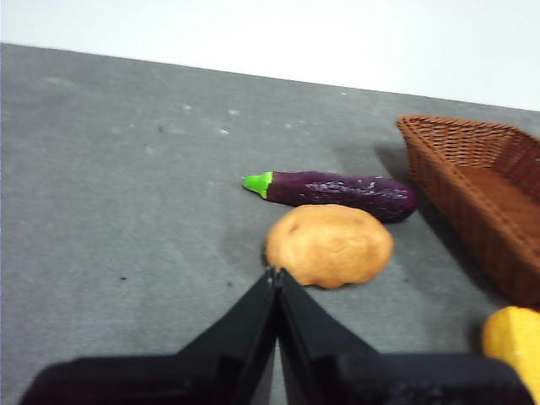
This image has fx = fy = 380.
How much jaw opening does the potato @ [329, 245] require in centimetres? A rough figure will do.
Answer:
Probably around 6 centimeters.
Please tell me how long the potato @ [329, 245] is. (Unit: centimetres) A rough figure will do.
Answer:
Probably 9 centimeters.
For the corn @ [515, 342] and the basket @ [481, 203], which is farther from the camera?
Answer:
The basket.
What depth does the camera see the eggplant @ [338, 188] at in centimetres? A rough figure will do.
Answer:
Close to 36 centimeters.
